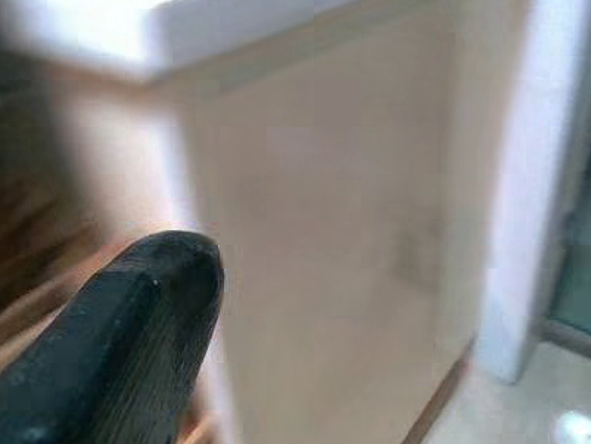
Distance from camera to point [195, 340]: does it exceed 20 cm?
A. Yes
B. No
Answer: B
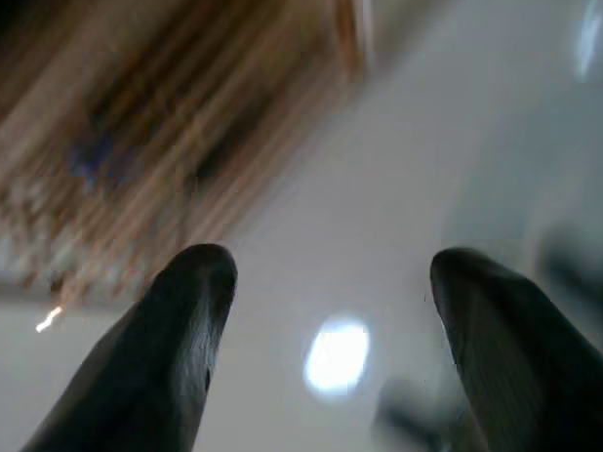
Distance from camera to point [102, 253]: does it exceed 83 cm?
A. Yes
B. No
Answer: B
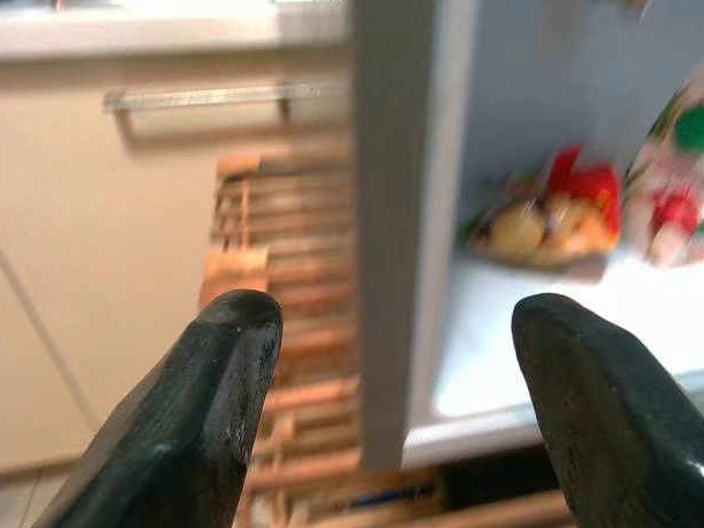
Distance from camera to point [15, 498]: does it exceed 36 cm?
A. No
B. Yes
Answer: B
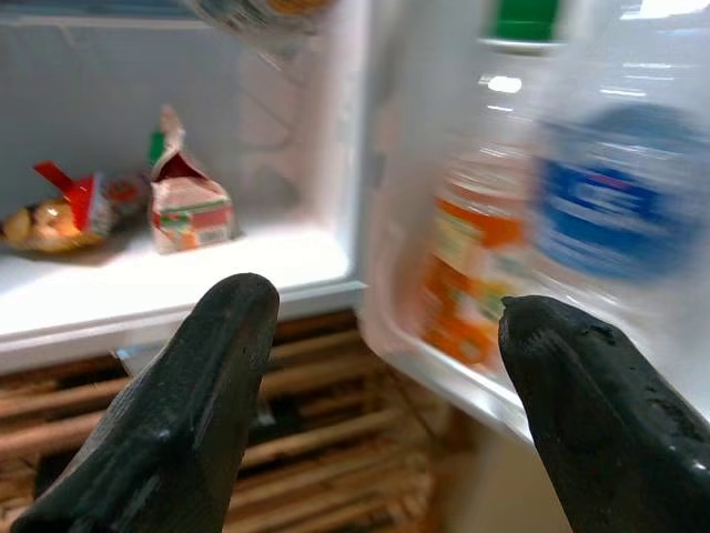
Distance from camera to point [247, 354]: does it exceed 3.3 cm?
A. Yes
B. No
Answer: A
